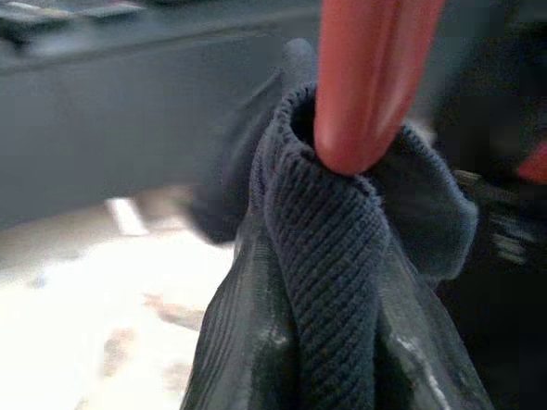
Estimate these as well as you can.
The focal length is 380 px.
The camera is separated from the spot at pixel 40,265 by 85.8 cm.
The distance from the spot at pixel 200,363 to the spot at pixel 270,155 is 3.7 cm.
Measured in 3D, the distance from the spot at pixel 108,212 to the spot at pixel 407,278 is 98.3 cm.
